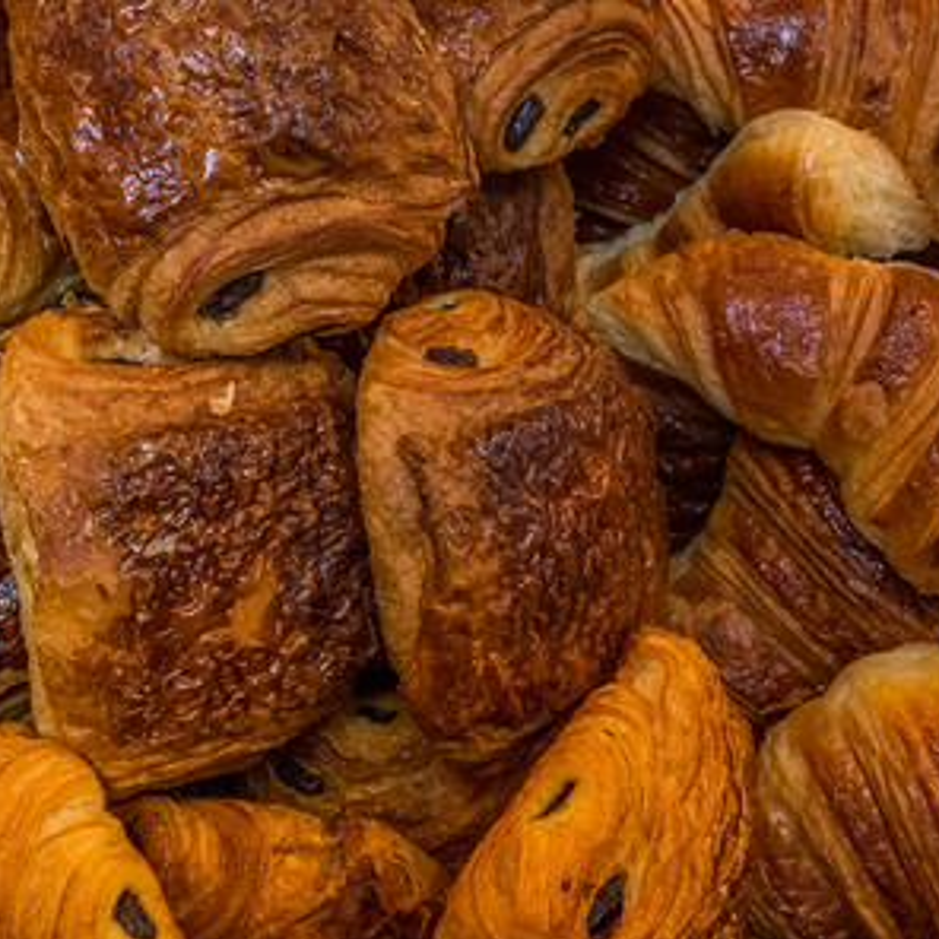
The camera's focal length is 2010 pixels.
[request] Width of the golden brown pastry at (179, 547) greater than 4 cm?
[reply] yes
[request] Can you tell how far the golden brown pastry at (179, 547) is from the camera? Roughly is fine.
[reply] 17 in
